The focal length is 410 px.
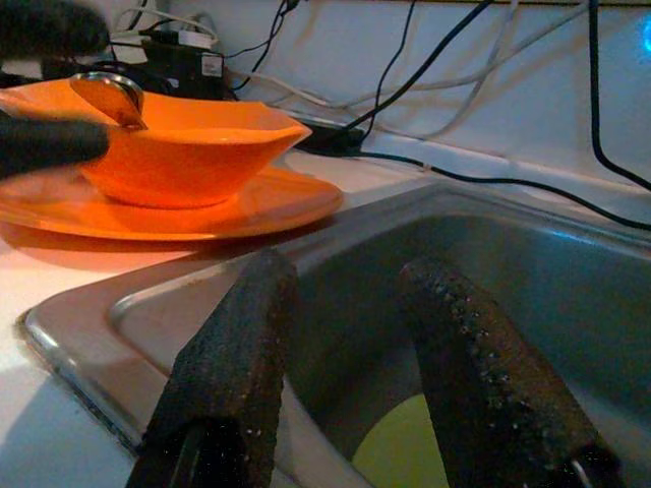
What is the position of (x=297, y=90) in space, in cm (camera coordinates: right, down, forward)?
(-4.2, -22.4, 62.0)

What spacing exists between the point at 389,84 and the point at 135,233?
1.365ft

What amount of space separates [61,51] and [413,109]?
0.458 metres

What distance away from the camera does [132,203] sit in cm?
25.2

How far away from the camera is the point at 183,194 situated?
24.4 cm

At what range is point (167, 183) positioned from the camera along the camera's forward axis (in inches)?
9.04

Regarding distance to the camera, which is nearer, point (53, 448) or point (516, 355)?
point (516, 355)

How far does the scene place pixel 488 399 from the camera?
0.203 feet

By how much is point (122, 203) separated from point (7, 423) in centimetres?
16.3

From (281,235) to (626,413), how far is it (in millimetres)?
369

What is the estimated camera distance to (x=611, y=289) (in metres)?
0.363

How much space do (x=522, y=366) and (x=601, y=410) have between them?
419 millimetres

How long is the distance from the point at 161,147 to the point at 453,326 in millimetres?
174

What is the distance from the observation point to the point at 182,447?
0.056 meters

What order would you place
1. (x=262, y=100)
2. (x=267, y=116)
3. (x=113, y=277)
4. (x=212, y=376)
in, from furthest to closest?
(x=262, y=100)
(x=267, y=116)
(x=113, y=277)
(x=212, y=376)

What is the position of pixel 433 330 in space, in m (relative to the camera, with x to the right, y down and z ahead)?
(0.022, 0.019, 0.082)

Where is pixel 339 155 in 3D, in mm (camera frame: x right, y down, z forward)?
(19, -112, 548)

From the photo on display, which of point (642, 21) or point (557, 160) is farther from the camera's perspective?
point (557, 160)

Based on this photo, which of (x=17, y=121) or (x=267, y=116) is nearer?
(x=17, y=121)

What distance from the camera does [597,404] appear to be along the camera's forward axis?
0.383 m

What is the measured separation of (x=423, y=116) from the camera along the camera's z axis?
1.708 ft

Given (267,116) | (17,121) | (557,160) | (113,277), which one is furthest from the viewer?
(557,160)

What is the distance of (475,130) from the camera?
49.0 cm
